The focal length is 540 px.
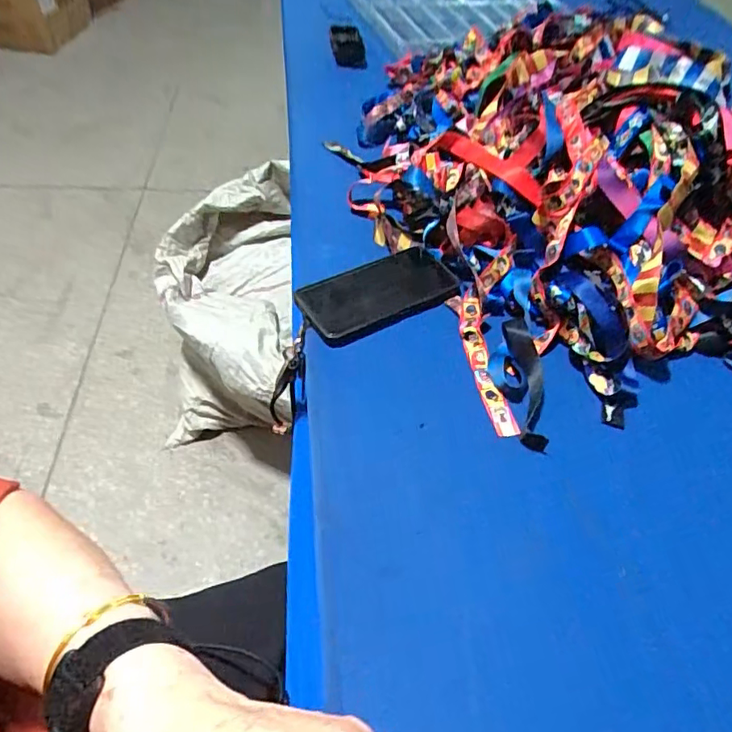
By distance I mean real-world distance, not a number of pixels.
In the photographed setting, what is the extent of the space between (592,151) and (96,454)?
1.17m

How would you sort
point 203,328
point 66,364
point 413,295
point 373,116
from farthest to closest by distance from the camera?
point 66,364 → point 203,328 → point 373,116 → point 413,295

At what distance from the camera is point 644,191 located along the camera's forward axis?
0.56 meters

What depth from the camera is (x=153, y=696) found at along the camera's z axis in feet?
0.76

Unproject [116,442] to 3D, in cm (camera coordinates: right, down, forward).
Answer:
(-57.9, 17.7, 125.6)

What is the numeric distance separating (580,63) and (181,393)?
1018 millimetres

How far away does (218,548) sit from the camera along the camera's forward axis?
1135 millimetres

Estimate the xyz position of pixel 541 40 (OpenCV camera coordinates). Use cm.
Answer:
(25.5, -47.3, 78.7)

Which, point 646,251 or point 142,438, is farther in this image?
point 142,438

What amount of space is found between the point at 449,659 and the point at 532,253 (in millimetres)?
402

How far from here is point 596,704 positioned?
1.459 ft

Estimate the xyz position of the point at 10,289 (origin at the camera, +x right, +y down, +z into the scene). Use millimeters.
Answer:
(-1006, -215, 1531)

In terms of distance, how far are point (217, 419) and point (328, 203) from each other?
2.289 feet

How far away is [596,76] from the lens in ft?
2.03

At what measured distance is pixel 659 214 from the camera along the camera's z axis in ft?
1.76

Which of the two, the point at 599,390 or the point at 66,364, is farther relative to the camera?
the point at 66,364

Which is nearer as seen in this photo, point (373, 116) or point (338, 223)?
point (338, 223)

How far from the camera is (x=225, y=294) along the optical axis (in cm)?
122.8

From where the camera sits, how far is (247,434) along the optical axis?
1279mm

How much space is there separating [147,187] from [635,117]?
5.533 feet

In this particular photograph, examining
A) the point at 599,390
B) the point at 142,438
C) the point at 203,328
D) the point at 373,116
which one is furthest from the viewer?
the point at 142,438

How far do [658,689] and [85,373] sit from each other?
1.32 metres

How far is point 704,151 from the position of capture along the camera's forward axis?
55.3 cm
